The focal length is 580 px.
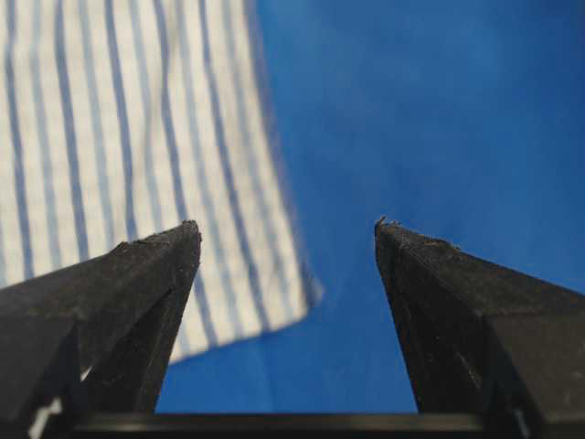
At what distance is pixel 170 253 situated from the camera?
0.14 meters

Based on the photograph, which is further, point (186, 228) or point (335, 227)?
point (335, 227)

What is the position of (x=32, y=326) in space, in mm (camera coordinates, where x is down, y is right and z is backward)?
(18, -39, -91)

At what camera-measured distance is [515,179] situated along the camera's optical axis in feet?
1.05

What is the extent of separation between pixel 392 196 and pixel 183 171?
0.361 feet

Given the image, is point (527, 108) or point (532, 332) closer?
point (532, 332)

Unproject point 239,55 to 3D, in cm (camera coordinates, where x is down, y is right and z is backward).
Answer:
(-8.7, -2.3, -31.7)

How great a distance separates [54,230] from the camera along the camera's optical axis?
11.03 inches

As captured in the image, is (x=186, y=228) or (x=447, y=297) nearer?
(x=447, y=297)

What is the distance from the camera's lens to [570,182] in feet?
1.06

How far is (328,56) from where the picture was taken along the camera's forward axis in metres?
0.32

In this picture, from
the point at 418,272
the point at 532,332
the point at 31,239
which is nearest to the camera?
the point at 532,332

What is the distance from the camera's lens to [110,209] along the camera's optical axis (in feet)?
0.94

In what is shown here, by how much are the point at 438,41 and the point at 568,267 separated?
14.5 centimetres

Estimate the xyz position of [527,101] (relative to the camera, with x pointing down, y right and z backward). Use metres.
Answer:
(-0.066, 0.142, -0.335)

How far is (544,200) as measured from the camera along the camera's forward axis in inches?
12.52

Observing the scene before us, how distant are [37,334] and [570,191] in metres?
0.31

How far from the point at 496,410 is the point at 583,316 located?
0.02 metres

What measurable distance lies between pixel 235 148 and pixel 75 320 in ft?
0.71

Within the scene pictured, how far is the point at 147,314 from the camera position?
0.14m

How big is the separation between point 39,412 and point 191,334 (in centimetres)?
19.4

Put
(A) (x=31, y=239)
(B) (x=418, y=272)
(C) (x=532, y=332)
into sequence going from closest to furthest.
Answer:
1. (C) (x=532, y=332)
2. (B) (x=418, y=272)
3. (A) (x=31, y=239)

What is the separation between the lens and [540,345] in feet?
0.29
